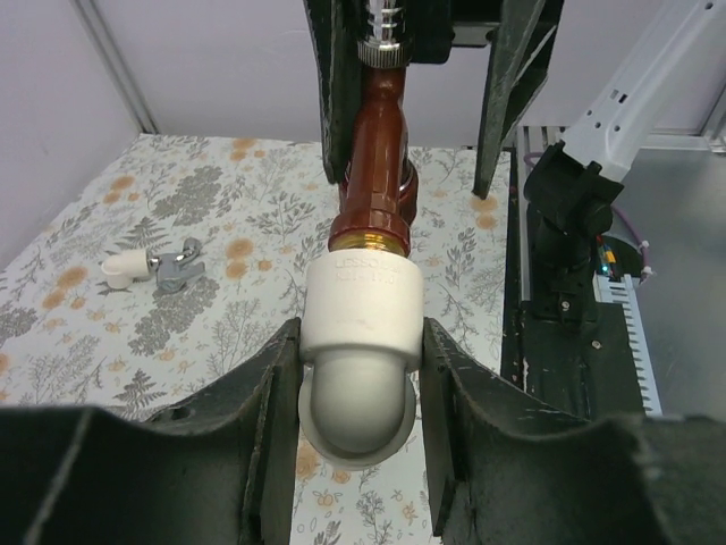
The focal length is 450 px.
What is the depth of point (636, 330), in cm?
48.3
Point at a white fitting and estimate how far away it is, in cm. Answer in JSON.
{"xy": [361, 332], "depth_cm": 11.7}
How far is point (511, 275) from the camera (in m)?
0.56
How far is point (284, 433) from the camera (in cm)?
9.8
